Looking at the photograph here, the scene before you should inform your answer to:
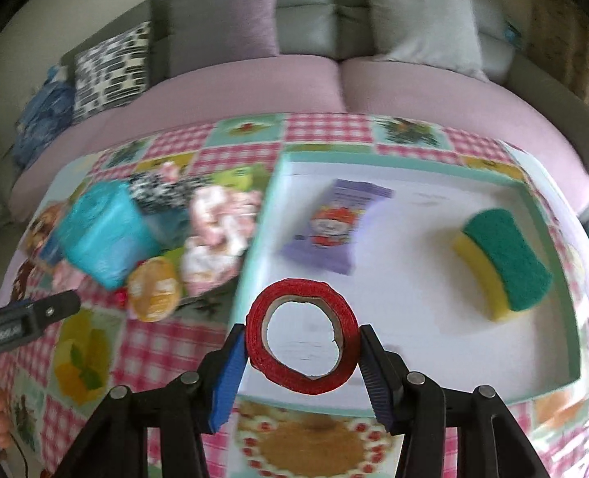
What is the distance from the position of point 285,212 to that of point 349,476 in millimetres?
228

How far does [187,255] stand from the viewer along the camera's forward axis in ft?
0.543

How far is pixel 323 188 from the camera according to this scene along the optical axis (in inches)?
10.10

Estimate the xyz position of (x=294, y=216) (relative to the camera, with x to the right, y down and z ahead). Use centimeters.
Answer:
(0.0, -2.1, 23.8)

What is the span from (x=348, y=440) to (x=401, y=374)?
100 mm

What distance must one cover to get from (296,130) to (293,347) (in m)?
0.289

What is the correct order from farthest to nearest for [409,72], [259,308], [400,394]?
[409,72], [259,308], [400,394]

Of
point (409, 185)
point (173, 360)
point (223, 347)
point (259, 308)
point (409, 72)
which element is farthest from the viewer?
point (409, 72)

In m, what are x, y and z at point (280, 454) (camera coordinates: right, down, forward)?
(-0.010, 0.142, 0.122)

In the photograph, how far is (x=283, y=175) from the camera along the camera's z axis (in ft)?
0.825

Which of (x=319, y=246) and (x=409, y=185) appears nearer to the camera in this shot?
(x=319, y=246)

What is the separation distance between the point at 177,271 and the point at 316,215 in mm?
124

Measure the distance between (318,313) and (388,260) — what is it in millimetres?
73

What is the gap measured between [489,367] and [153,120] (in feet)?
2.316

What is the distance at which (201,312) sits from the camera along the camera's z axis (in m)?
0.193

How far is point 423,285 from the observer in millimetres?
180

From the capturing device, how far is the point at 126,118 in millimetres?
545

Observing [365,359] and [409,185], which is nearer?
[365,359]

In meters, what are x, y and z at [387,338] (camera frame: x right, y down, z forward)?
(0.066, 0.070, 0.161)

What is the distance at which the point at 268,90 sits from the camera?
18.32 inches

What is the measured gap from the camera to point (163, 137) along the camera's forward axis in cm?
38.9

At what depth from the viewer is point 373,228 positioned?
22.0cm
